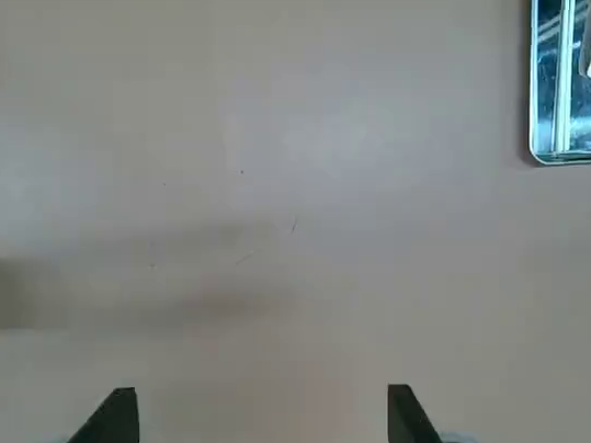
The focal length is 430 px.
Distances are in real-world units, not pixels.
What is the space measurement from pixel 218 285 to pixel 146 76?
0.288 metres

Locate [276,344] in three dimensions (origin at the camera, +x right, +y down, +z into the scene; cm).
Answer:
(-2.6, 17.2, 58.4)

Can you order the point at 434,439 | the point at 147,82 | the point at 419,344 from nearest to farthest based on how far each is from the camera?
1. the point at 434,439
2. the point at 147,82
3. the point at 419,344

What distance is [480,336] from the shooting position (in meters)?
0.590

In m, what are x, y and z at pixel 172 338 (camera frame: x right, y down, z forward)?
(-0.170, 0.162, 0.580)

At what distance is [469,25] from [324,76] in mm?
197

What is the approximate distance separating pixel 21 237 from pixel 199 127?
282mm

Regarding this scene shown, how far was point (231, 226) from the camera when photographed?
1.863 feet

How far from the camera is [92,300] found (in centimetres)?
57.2

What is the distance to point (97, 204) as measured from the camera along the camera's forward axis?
56.0 centimetres

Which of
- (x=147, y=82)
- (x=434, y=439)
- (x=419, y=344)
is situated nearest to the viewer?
(x=434, y=439)

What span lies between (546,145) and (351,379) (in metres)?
0.411

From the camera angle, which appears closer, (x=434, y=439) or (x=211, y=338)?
(x=434, y=439)

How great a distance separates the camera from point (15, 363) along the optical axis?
0.577 meters

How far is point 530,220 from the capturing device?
577 millimetres

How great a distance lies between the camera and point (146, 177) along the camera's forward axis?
55.9cm

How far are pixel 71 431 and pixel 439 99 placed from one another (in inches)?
27.01

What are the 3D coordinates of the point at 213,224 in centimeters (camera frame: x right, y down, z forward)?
(-11.0, 0.4, 56.7)

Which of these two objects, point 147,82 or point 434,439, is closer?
point 434,439

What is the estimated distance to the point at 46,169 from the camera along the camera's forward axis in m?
0.554

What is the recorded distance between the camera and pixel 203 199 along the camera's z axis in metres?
0.564

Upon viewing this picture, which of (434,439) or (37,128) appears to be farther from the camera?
(37,128)

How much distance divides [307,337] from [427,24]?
0.439 meters
